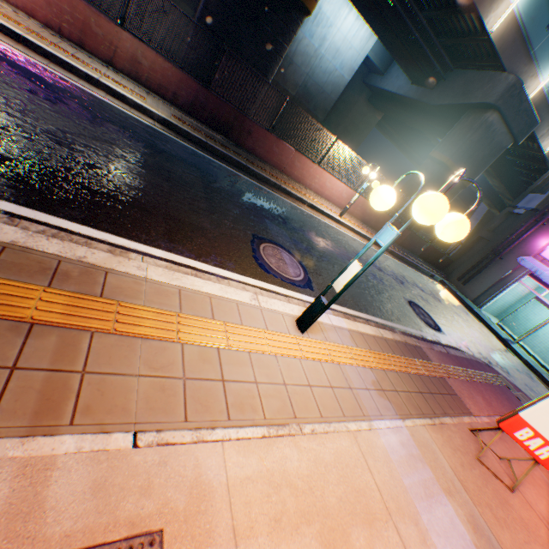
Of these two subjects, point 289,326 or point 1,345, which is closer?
point 1,345

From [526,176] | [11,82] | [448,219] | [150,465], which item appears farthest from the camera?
[526,176]

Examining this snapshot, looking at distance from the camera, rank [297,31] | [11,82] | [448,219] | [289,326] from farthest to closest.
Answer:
[297,31] > [11,82] > [289,326] > [448,219]

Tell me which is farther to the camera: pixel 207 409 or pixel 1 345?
pixel 207 409

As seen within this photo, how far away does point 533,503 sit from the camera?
3.81 meters

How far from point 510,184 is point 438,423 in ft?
95.7

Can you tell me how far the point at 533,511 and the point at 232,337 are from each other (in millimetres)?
4686

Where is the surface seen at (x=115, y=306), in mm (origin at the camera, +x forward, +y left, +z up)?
(2262, 1311, -265)

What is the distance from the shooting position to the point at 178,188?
5.14 m

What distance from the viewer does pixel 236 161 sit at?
8562 millimetres

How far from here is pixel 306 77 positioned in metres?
19.1

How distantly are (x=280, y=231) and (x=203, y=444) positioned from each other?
535 centimetres

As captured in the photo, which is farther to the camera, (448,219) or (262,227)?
(262,227)

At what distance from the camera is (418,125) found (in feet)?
63.3

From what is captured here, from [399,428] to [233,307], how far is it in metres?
2.45

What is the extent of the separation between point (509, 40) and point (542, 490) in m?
17.7

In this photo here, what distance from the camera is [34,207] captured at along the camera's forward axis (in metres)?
2.82

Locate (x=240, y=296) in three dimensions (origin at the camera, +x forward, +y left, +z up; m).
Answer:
(3.38, 0.42, -0.27)

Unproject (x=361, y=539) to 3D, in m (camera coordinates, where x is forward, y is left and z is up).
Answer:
(2.03, -0.64, -1.96)

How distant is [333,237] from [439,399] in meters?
5.94

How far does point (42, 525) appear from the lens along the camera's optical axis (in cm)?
123

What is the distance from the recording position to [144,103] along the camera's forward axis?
284 inches

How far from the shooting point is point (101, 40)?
740cm
